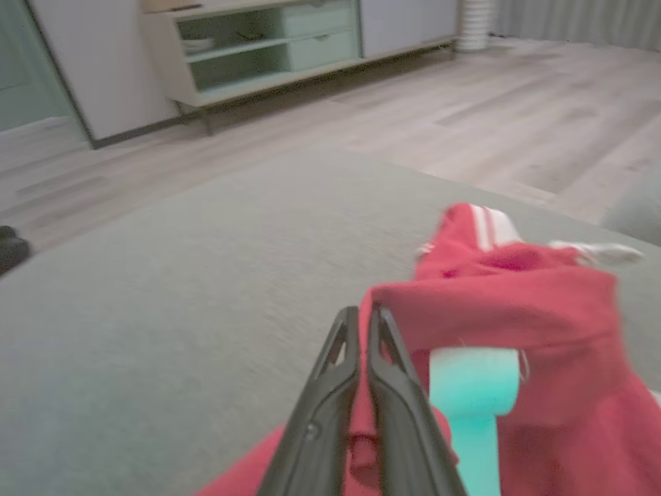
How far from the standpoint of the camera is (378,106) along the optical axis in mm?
2031

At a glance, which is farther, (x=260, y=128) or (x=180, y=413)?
(x=260, y=128)

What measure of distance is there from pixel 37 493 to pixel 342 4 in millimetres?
2336

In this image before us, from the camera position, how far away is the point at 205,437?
0.204m

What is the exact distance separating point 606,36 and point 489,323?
150.45 inches

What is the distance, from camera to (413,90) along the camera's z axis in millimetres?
2215

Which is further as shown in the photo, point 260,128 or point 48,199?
point 260,128

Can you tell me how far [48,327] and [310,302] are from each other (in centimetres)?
22.6

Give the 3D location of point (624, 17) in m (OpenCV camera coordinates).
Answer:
(2.183, -1.724, 2.710)

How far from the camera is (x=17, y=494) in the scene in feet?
0.670

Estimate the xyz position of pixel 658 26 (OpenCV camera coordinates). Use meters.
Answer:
(2.337, -1.593, 2.558)

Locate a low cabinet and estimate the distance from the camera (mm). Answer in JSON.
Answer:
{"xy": [267, 37], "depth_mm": 2029}

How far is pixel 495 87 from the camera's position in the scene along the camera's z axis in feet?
6.948

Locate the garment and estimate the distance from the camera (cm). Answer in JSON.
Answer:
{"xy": [518, 296], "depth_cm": 11.3}

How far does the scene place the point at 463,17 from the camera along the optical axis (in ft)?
9.092

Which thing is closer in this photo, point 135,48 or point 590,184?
point 590,184

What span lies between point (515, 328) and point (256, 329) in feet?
0.621

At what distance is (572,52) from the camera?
106.33 inches

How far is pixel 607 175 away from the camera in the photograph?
3.775 ft

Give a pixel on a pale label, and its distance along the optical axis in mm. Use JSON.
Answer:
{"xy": [471, 394], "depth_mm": 107}
